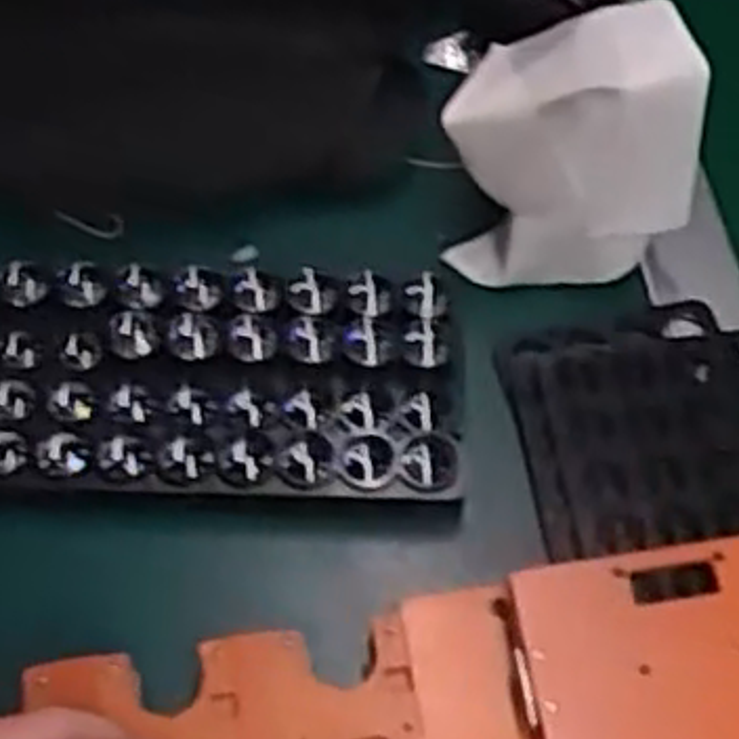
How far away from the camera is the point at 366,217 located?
0.615 meters

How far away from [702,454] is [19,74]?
1.143 ft

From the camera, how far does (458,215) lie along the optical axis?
62.5 cm

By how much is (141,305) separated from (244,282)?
4.2 centimetres

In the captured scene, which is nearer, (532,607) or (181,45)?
(532,607)

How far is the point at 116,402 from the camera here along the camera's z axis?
55.1 centimetres

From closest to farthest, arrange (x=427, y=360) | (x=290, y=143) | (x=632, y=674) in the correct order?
(x=632, y=674) < (x=427, y=360) < (x=290, y=143)

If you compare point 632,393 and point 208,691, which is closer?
point 208,691

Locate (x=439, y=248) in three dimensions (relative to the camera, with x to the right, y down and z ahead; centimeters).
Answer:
(3.2, -5.4, 61.3)

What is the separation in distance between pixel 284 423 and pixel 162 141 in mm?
153

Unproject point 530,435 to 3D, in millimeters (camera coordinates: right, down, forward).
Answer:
(66, 27, 560)

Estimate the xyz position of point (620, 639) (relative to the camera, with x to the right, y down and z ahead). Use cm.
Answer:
(8.4, 9.0, 46.5)

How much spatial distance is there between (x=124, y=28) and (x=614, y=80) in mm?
246

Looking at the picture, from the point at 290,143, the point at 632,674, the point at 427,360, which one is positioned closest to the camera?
the point at 632,674

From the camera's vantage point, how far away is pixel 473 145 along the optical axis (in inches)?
21.78

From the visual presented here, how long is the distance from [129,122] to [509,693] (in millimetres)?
306

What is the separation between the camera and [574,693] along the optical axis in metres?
0.457

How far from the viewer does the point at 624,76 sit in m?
0.519

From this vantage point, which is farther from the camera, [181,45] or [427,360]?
[181,45]

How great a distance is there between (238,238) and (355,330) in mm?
92

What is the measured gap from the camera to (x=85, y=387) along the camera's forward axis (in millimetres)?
552

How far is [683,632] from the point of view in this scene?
1.531ft

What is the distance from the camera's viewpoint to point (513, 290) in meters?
0.605
